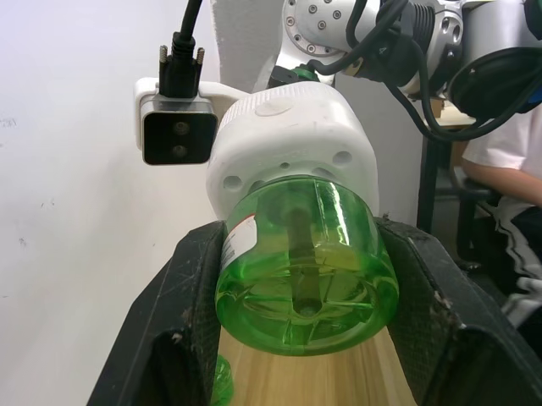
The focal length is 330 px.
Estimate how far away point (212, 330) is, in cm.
7.2
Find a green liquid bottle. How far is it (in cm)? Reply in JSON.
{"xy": [307, 285], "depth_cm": 7.1}
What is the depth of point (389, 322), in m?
0.08
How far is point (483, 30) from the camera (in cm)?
21.2
